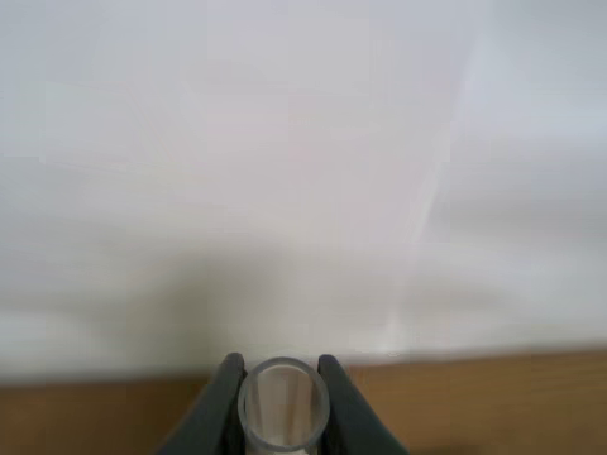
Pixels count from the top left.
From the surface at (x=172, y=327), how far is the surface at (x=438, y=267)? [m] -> 0.224m
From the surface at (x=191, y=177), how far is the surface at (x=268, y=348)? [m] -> 0.185m
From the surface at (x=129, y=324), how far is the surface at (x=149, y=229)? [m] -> 0.103m
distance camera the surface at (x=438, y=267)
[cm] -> 33.6cm
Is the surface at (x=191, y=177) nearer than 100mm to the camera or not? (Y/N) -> N
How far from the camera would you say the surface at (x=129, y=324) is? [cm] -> 32.8cm
